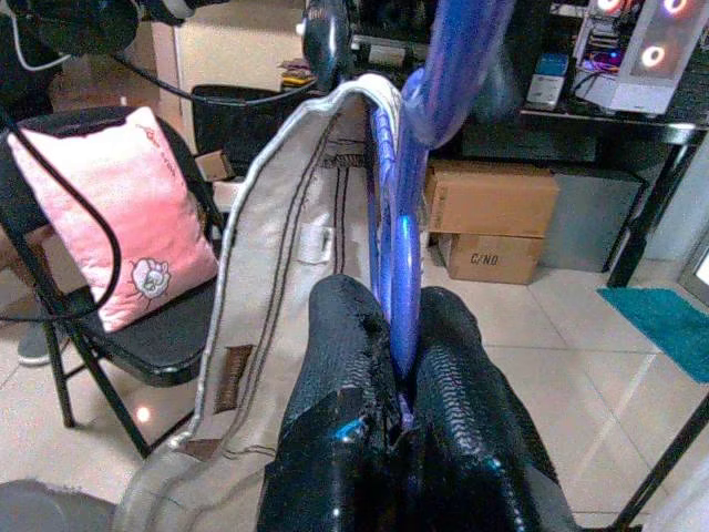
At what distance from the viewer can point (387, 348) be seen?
7.0 cm

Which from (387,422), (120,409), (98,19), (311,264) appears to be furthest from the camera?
(120,409)

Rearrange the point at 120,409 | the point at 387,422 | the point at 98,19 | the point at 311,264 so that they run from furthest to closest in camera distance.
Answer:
the point at 120,409 → the point at 98,19 → the point at 311,264 → the point at 387,422

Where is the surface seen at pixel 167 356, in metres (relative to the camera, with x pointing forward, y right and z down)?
(0.818, -0.343, 0.175)

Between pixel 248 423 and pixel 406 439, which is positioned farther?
pixel 248 423

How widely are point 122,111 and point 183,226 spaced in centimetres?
26.1

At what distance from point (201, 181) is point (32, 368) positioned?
2.278ft

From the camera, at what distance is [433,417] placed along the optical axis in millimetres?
62

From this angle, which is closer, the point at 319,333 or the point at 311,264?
the point at 319,333

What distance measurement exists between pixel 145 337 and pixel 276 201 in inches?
31.85

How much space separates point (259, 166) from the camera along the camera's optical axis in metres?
0.140

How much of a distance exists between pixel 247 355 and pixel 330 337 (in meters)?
0.094

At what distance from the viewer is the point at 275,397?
0.528 ft

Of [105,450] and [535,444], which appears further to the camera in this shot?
[105,450]

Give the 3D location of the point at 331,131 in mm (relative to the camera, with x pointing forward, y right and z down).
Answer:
(142, -7, -42)

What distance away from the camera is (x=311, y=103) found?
132 mm

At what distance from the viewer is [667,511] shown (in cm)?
79.5

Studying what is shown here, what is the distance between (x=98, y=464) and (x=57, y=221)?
0.547m

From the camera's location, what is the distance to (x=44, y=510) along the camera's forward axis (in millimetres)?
305

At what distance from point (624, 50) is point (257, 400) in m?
1.699

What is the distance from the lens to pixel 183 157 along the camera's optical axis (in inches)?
39.00

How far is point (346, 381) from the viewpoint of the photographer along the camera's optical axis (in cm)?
6.2

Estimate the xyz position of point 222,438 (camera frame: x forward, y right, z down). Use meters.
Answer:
(0.161, -0.048, 0.064)
